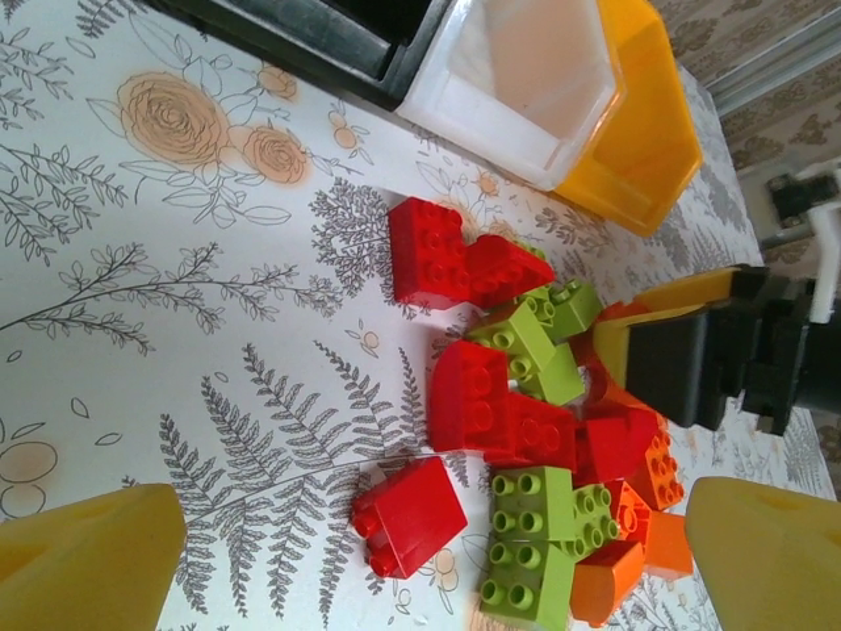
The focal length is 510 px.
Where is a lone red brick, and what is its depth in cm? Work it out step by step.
Location: (410, 515)
Edge pixels: (367, 541), (456, 496)
Span in pixels = sqrt((456 - 367)**2 + (541 - 496)**2) = 100 px
Real span ~ 4.0 cm
Depth = focal length * real span / span in pixels = 510 * 4.0 / 100 = 20.4 cm
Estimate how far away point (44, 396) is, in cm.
14.5
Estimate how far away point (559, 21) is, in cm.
32.2
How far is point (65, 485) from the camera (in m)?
0.14
